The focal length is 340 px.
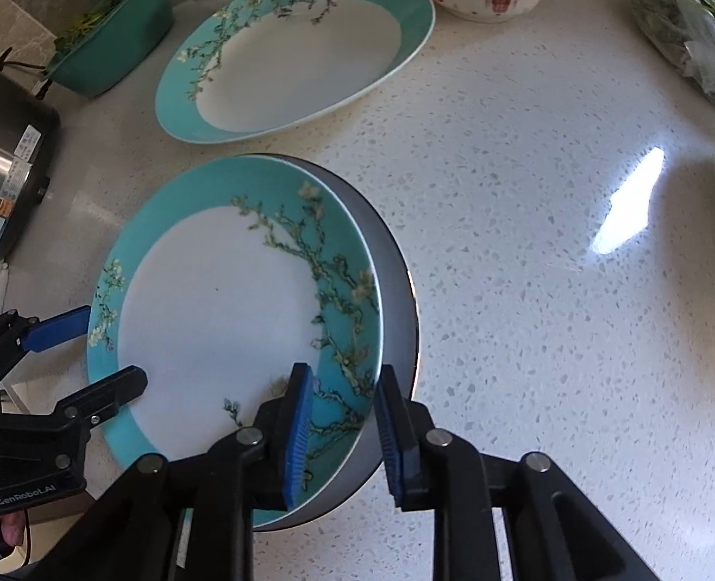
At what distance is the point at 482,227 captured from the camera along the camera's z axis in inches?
5.62

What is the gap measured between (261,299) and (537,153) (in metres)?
0.16

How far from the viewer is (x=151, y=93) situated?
22.9 cm

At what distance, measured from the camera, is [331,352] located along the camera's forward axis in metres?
0.13

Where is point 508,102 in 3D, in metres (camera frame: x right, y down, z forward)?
(0.087, -0.105, 0.153)

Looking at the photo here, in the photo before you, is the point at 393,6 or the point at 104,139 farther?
the point at 104,139

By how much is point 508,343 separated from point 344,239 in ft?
0.27

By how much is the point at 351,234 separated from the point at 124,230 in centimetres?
14.7

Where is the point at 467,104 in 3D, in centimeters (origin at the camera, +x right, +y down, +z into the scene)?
(6.2, -10.3, 15.7)

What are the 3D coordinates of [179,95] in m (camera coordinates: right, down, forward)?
(-0.125, -0.140, 0.182)

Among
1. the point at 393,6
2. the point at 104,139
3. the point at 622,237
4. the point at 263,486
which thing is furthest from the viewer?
the point at 104,139

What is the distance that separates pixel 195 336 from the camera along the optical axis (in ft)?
0.51

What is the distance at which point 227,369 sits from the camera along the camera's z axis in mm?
148

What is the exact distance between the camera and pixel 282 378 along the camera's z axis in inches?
5.51

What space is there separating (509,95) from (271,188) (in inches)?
5.66

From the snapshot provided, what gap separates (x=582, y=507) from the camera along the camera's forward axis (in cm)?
4.8

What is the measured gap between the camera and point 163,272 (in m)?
0.17

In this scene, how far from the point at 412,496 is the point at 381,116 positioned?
0.573 ft

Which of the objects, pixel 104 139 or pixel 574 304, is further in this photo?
pixel 104 139

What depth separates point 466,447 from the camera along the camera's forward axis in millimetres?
72

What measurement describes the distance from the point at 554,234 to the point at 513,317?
0.04 meters

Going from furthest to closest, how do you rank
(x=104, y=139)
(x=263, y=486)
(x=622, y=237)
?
(x=104, y=139), (x=622, y=237), (x=263, y=486)

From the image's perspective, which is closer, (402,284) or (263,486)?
(263,486)
